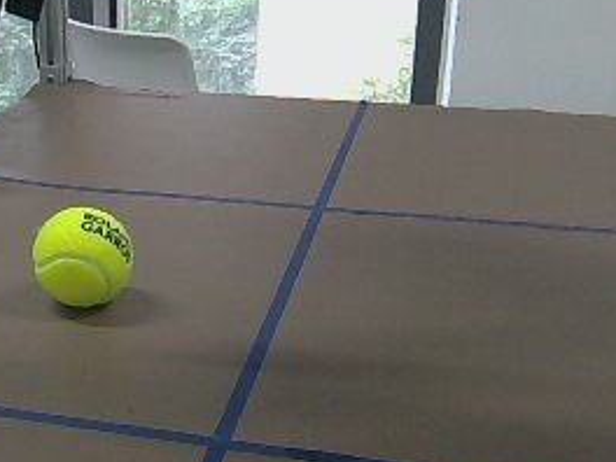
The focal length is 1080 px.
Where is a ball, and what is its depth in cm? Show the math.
Location: (85, 248)
Opposite edges: (33, 256), (131, 256)
Span in the image = 131 - 33 = 98 px
Real span: about 6.6 cm
Depth = focal length * real span / span in the image = 1080 * 6.6 / 98 = 72.7 cm
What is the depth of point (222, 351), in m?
0.68
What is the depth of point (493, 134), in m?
1.15
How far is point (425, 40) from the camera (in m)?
2.48
